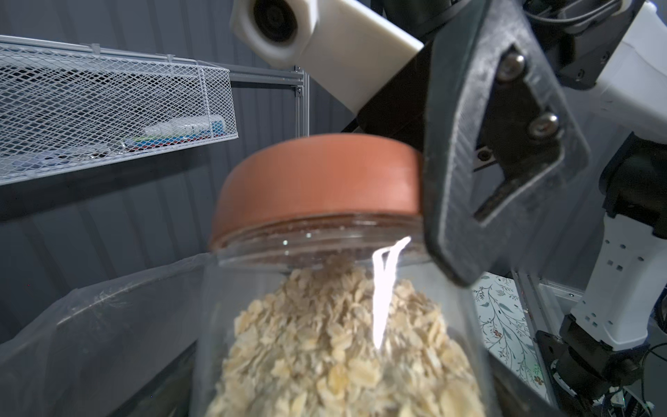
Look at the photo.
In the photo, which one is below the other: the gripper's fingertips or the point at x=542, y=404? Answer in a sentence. The point at x=542, y=404 appears below the gripper's fingertips in the photo.
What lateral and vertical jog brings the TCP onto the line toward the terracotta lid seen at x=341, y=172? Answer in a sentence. That's 2mm to the right and 71mm up.
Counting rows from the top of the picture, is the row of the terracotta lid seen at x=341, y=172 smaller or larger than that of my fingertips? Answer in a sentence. The row number is smaller for the terracotta lid seen at x=341, y=172.
